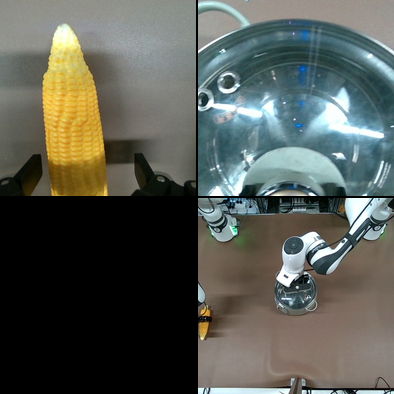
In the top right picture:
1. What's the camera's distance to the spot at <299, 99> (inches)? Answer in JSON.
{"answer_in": 8.1}
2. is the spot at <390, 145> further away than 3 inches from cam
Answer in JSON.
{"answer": true}
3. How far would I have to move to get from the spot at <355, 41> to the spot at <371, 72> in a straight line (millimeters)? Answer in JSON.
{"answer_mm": 27}
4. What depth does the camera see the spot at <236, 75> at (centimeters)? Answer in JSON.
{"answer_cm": 19.8}
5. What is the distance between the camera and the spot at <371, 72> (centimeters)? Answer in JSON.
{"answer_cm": 18.6}
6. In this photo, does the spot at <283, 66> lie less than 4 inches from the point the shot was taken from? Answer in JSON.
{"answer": false}
